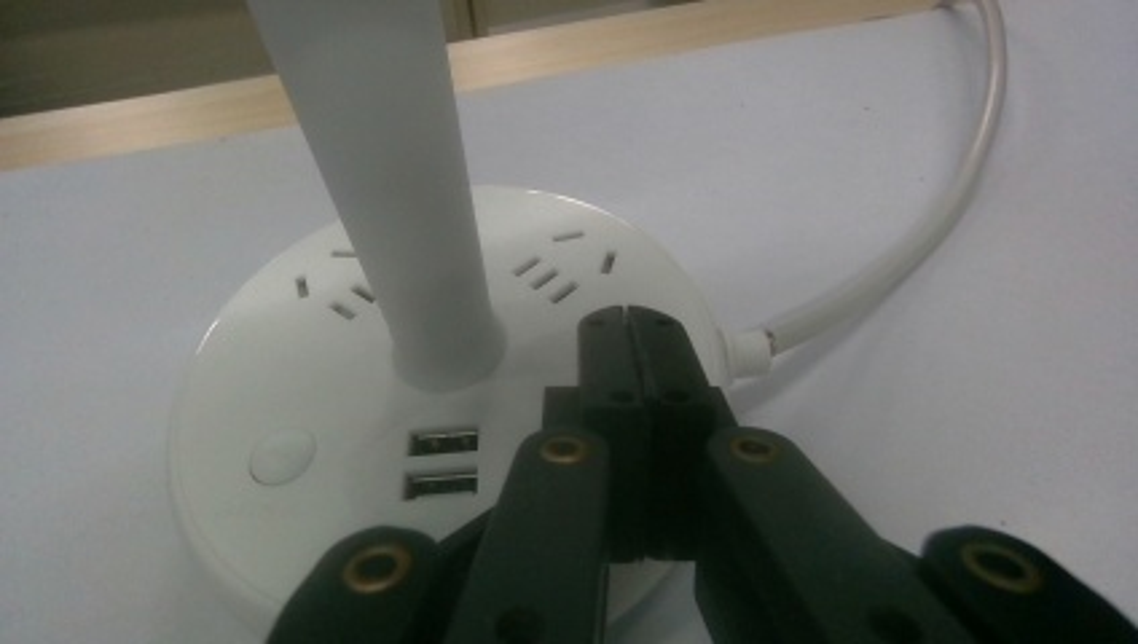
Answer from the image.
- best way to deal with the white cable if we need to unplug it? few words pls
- Hold the plug, don't yank the cable
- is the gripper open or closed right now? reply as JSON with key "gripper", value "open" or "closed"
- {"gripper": "closed"}
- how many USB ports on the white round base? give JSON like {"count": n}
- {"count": 2}
- Width across the round button at column 280, row 457, please.
- approximately 12 millimeters
